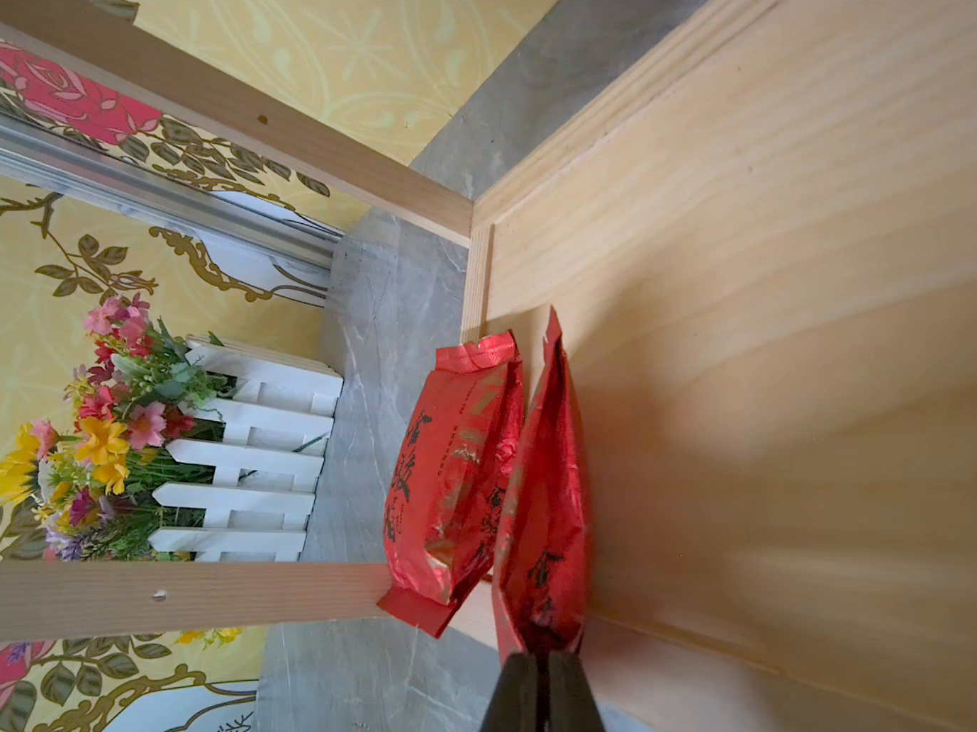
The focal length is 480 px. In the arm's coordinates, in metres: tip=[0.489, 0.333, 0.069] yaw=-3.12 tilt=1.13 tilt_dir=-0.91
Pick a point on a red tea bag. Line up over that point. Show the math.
Red tea bag: pixel (444, 499)
Where the gripper would land: (646, 666)
Error right in the picture ≈ -0.060 m
Error up in the picture ≈ 0.042 m
Picture right, in the arm's axes = (cos(yaw), sin(yaw)) = (cos(-3.12), sin(-3.12)) = (-1.000, -0.022)
Picture up, in the arm's axes = (-sin(yaw), cos(yaw)) = (0.022, -1.000)
Move = error right × picture right + error up × picture up = -0.060 × (-1.000, -0.022) + 0.042 × (0.022, -1.000) = (0.061, -0.041) m
Target = tip + move = (0.489, 0.333) + (0.061, -0.041) = (0.550, 0.292) m
Length of the move = √(0.061² + (-0.041)²) = 0.073 m
Lined up before the move (within 0.02 m)? 0.073 ≥ 0.02, so no
